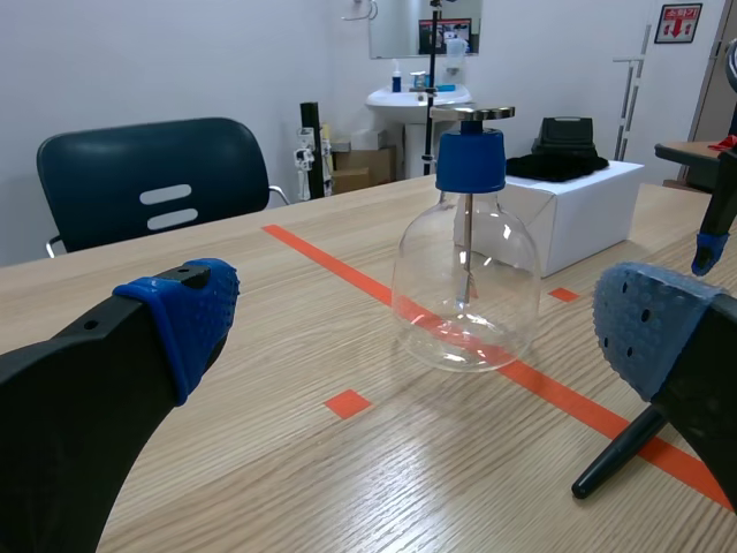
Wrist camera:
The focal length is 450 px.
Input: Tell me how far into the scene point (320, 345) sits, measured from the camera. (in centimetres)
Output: 31.7 centimetres.
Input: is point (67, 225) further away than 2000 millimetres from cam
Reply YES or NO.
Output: NO.
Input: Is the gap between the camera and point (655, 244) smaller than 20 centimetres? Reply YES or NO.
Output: NO.
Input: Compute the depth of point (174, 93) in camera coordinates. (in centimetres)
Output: 145.7 centimetres.
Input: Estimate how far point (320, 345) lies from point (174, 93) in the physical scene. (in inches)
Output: 57.1 inches.
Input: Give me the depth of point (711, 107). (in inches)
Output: 85.6 inches.
